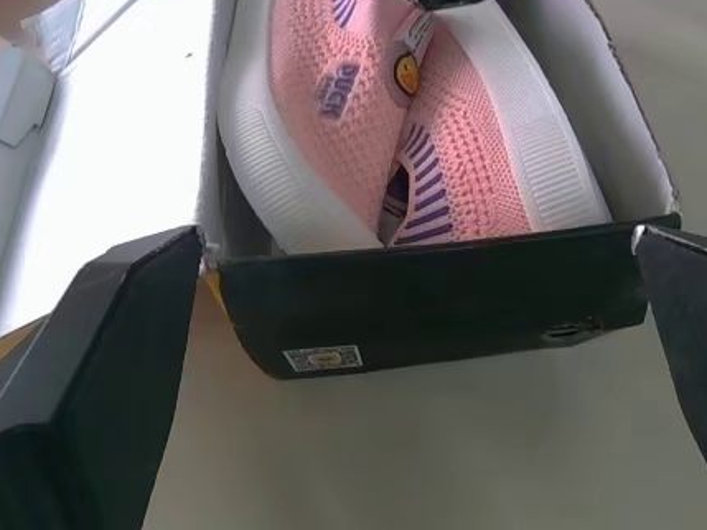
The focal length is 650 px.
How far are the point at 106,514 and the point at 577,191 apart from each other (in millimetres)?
135

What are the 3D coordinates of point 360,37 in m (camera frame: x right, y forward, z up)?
(0.002, 0.199, 0.072)

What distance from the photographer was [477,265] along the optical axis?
154 mm

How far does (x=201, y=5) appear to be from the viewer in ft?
0.714

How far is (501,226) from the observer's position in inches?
6.80

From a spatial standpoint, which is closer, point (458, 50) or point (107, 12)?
point (458, 50)

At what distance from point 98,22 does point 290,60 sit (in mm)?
126

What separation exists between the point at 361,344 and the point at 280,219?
41mm

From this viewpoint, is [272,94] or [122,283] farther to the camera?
[272,94]

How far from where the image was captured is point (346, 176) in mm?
189

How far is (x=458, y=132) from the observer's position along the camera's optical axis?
190 millimetres

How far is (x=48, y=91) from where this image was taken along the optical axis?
272mm

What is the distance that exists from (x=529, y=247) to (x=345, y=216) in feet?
0.174

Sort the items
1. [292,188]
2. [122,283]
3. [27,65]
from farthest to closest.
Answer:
[27,65] → [292,188] → [122,283]

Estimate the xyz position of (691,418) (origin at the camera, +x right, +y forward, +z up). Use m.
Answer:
(0.045, 0.087, -0.021)

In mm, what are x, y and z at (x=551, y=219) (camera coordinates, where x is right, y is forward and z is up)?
(51, 166, 12)

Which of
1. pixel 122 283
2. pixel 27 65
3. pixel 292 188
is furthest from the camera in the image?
pixel 27 65

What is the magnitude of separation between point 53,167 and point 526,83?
170 millimetres

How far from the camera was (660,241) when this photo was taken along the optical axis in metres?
0.097

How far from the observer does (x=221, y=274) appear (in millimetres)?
152

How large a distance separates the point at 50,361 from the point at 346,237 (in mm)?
115

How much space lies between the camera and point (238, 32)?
21.0 cm

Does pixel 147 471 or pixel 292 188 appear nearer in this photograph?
pixel 147 471
